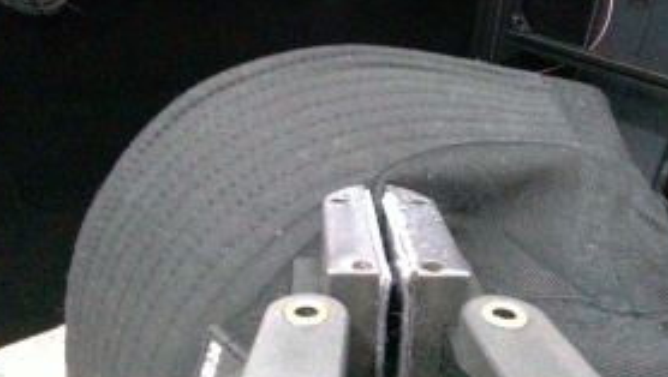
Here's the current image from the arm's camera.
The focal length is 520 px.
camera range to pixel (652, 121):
118.6 centimeters
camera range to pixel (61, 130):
99.4 centimeters
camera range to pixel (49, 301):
112.8 centimeters
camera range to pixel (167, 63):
104.4 centimeters
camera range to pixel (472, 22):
141.5 centimeters
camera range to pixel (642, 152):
122.2 centimeters
